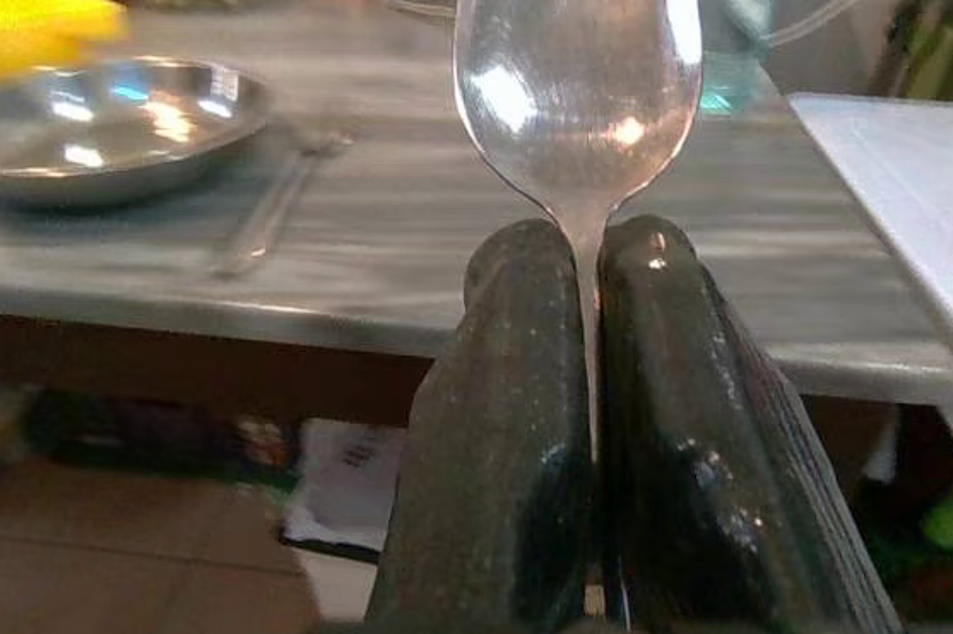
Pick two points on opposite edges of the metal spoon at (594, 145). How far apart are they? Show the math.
Actual span ≈ 3.5 cm
Edge pixels: (473, 145), (683, 145)
Apparent span = 683 - 473 = 210 px
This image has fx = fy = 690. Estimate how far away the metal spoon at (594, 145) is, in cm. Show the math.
Depth = focal length * actual span / apparent span = 690 * 3.5 / 210 = 11.5 cm
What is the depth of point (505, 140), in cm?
11.5
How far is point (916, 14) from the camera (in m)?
0.712
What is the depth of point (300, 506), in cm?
68.9
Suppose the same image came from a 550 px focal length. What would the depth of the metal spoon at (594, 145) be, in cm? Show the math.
Depth = focal length * actual span / apparent span = 550 * 3.5 / 210 = 9.2 cm
